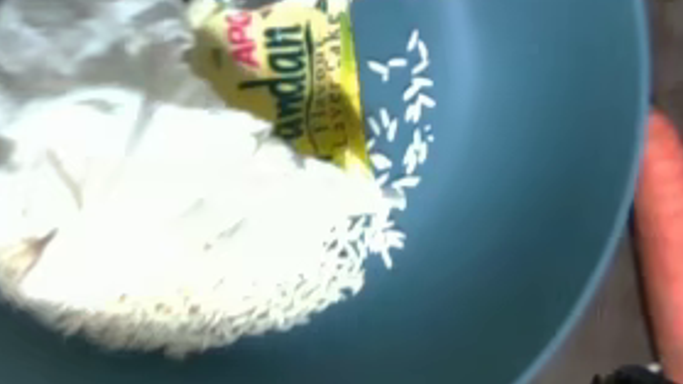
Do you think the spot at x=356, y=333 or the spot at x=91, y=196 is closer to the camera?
The spot at x=91, y=196 is closest.
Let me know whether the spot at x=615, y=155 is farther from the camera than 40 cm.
no
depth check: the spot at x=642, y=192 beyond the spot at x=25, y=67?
yes
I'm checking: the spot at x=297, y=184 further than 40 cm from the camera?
no
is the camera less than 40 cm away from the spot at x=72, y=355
yes
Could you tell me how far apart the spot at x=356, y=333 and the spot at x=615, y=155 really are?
Best guess: 8.8 cm.
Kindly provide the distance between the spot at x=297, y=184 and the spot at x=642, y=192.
I get 11.3 cm.
